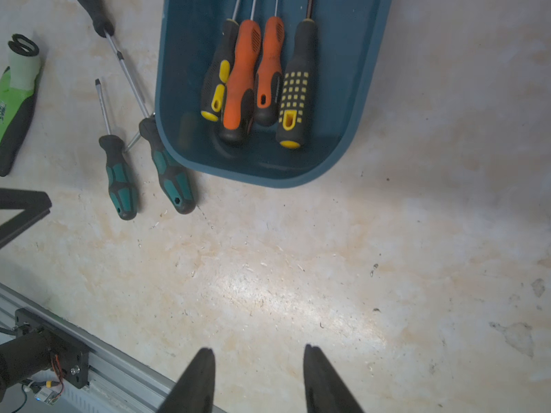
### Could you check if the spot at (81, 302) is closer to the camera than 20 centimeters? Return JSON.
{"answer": false}

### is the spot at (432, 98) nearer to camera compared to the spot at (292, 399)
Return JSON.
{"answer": true}

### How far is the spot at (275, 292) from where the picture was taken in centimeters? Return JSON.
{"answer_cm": 23.6}

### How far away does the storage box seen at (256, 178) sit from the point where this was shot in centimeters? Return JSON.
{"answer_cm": 16.7}

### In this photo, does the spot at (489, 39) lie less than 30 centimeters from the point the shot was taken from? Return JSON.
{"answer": true}

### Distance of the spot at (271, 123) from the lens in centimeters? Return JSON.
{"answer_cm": 21.0}

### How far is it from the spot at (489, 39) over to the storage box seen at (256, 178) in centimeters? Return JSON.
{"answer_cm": 18.5}

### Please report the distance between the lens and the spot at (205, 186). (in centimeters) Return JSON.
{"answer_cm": 25.9}

